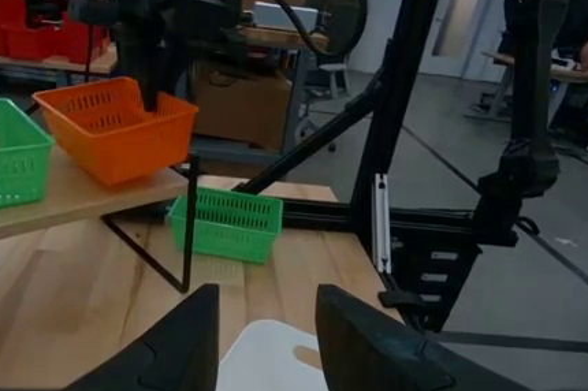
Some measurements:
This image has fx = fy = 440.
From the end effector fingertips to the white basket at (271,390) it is 34.4 cm.
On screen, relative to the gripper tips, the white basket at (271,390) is lower.
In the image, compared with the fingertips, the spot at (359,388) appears lower.
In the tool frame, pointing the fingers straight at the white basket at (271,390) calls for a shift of 2.5 cm to the right and 23.3 cm down.
